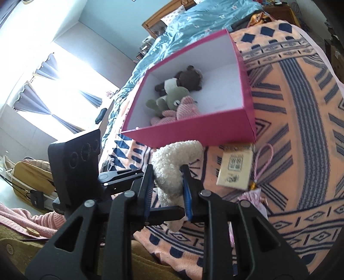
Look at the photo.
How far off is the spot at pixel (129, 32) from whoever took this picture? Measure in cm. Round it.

193 cm

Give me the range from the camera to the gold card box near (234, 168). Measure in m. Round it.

0.18 m

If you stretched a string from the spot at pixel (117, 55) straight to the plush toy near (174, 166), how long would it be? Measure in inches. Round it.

119 in

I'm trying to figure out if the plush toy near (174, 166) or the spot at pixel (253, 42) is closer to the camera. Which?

The plush toy near (174, 166)

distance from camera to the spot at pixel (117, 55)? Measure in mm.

2349 mm

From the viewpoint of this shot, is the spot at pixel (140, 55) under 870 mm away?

No

